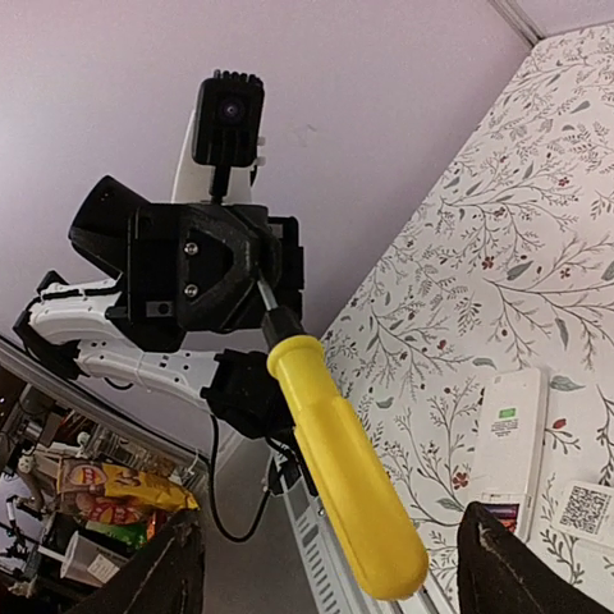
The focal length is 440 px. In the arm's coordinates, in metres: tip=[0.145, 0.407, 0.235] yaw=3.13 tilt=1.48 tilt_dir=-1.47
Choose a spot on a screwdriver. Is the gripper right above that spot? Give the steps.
Screwdriver: pixel (385, 550)
Where the gripper would land: (349, 536)
Offset right in the image ≈ 0.007 m
Offset up in the image ≈ -0.006 m
Image right, in the arm's axes = (cos(yaw), sin(yaw)) = (cos(3.13), sin(3.13)) = (-1.000, 0.012)
Image up, in the arm's axes = (-sin(yaw), cos(yaw)) = (-0.012, -1.000)
Move = offset right · image right + offset up · image up = 0.007 · (-1.000, 0.012) + (-0.006) · (-0.012, -1.000) = (-0.007, 0.006) m
Target = tip + move = (0.145, 0.407) + (-0.007, 0.006) = (0.138, 0.413) m
Distance to move = √((-0.007)² + 0.006²) = 0.009 m
Lined up (within 0.02 m)? 0.009 < 0.02, so yes
